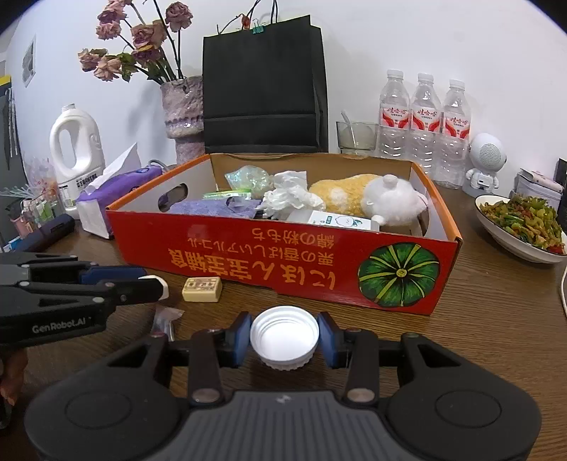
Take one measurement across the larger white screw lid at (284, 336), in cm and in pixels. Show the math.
Real span ≈ 3.3 cm
Edge pixels: (284, 305), (284, 370)
Span in pixels = 370 - 305 = 65 px
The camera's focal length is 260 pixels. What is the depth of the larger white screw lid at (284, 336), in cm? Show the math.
Depth = focal length · real span / span in pixels = 260 · 3.3 / 65 = 13.2 cm
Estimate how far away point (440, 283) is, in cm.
16.9
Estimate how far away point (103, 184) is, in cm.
32.3
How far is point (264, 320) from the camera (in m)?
0.13
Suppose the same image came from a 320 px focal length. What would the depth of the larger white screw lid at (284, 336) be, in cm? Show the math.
Depth = focal length · real span / span in pixels = 320 · 3.3 / 65 = 16.2 cm
